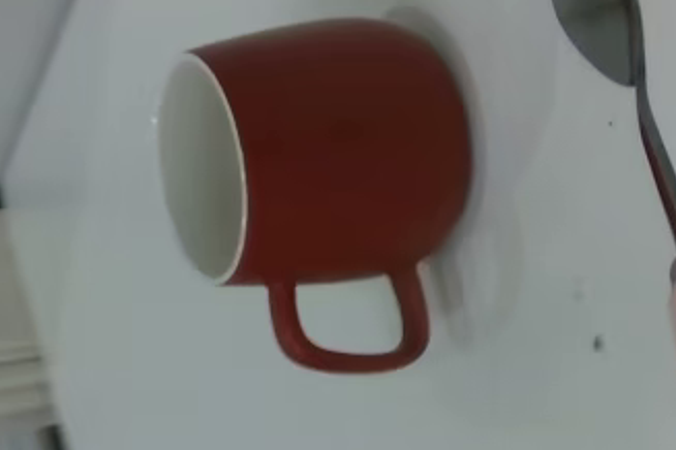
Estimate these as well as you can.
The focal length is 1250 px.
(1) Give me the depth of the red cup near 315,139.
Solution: 0.396 m
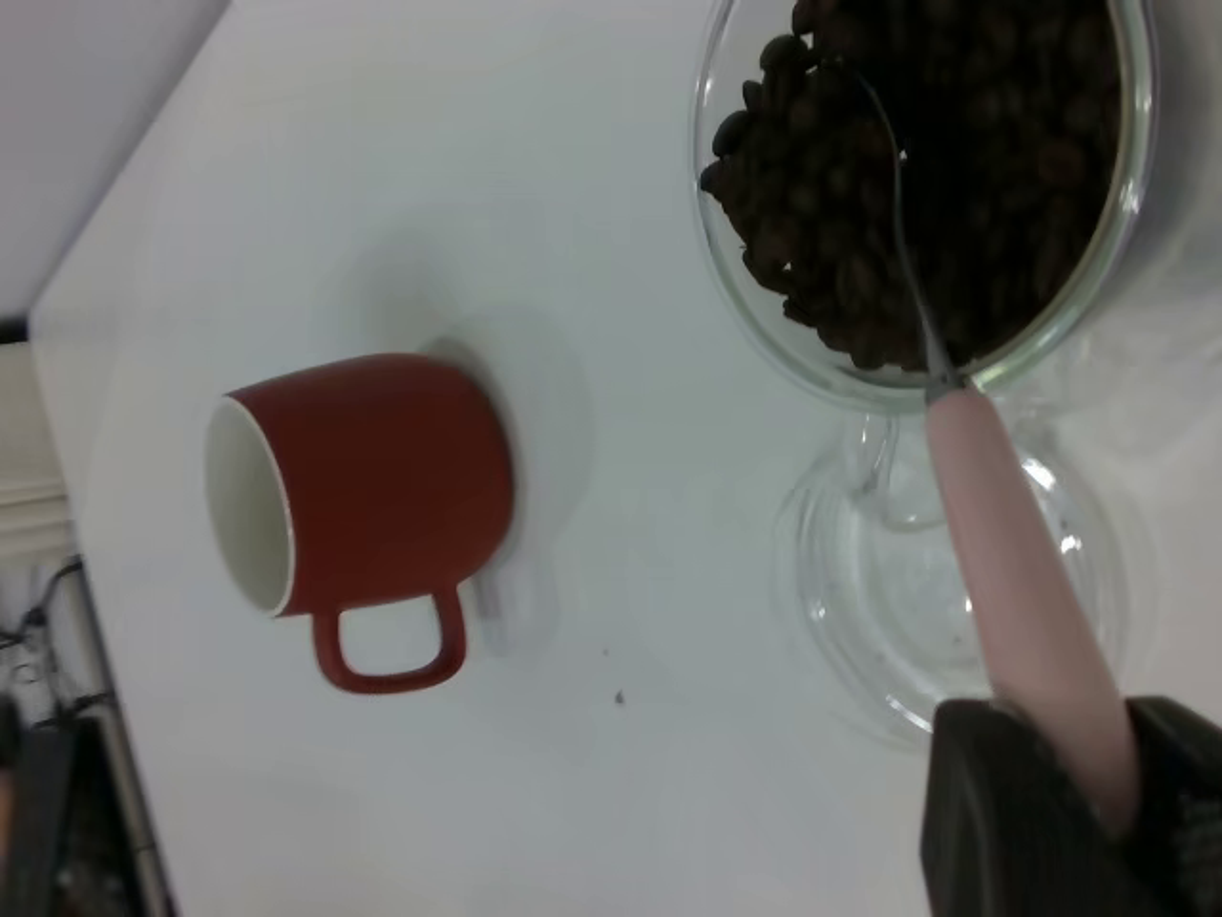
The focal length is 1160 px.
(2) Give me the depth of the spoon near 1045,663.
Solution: 0.121 m
